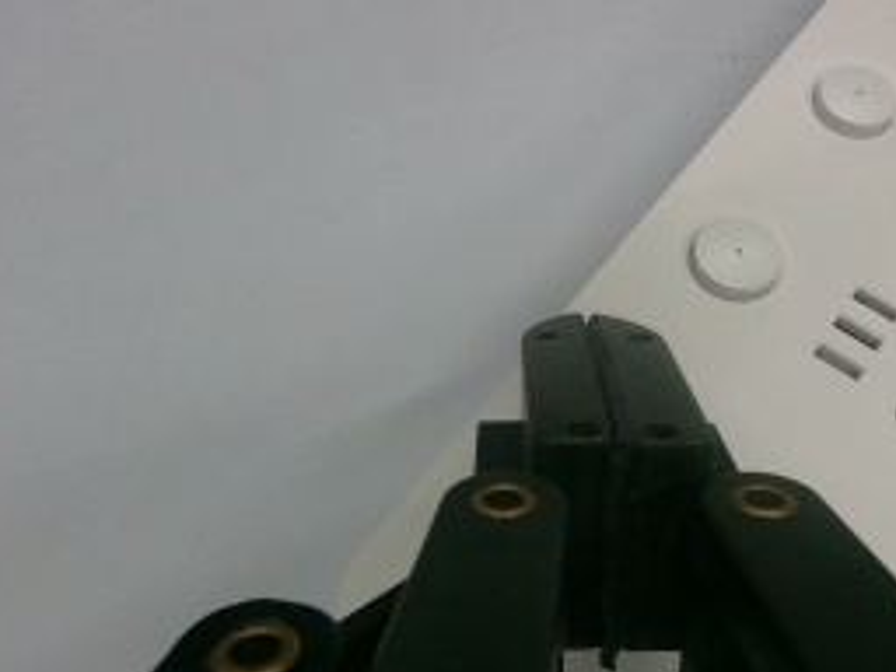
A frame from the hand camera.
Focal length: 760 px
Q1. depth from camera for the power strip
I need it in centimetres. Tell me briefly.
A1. 12.8 cm, roughly.

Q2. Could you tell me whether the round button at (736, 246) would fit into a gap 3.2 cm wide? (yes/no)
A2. Yes.

